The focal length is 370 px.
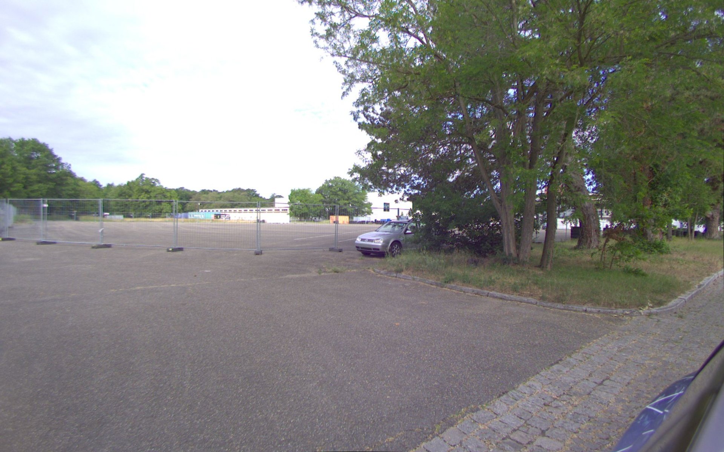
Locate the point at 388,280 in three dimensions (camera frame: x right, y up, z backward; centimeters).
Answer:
(77, -139, -919)

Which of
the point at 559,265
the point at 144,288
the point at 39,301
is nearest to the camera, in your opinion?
the point at 39,301

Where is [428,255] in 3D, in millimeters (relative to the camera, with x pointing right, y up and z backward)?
(2062, -929, -10774)

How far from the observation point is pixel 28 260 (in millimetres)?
11339

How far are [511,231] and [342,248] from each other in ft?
28.7

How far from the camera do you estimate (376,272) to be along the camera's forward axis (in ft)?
34.3

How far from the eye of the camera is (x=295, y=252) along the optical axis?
15.2 m

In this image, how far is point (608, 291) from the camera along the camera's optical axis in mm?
7370

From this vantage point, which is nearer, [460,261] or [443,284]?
[443,284]

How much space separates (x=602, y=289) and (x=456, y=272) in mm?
2896

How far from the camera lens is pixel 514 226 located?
10.3 m

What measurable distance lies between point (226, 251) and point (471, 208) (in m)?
9.71

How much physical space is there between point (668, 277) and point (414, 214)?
21.6ft

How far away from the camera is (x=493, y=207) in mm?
12465

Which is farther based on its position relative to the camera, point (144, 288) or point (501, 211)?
point (501, 211)

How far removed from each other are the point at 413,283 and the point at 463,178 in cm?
640

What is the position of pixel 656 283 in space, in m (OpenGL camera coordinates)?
(6.60, -1.30, -8.26)

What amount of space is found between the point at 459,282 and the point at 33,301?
808 centimetres

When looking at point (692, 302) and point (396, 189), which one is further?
point (396, 189)

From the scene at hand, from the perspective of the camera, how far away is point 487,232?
1162 centimetres

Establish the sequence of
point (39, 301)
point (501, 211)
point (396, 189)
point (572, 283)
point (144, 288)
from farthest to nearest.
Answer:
1. point (396, 189)
2. point (501, 211)
3. point (572, 283)
4. point (144, 288)
5. point (39, 301)

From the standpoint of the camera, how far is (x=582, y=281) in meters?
8.09

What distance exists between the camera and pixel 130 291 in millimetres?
7134
